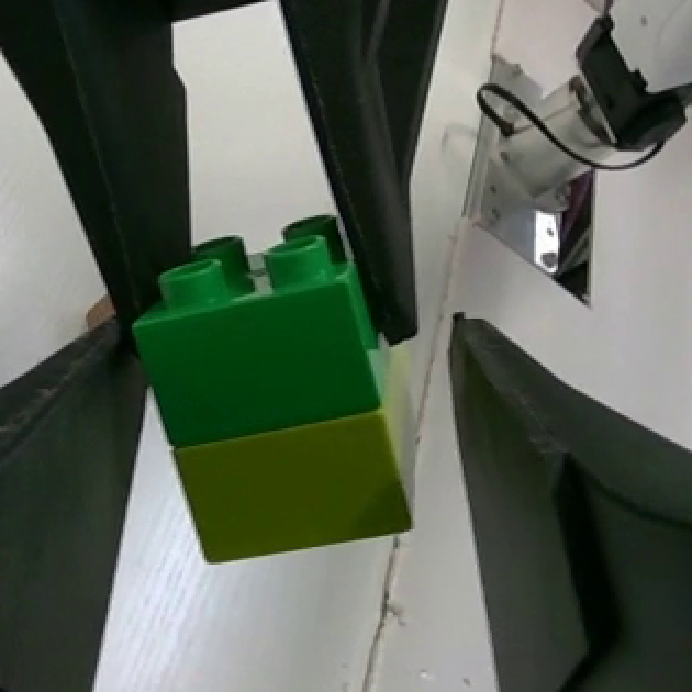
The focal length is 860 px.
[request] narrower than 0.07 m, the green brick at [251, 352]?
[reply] yes
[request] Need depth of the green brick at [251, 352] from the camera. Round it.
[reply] That's 5 in.
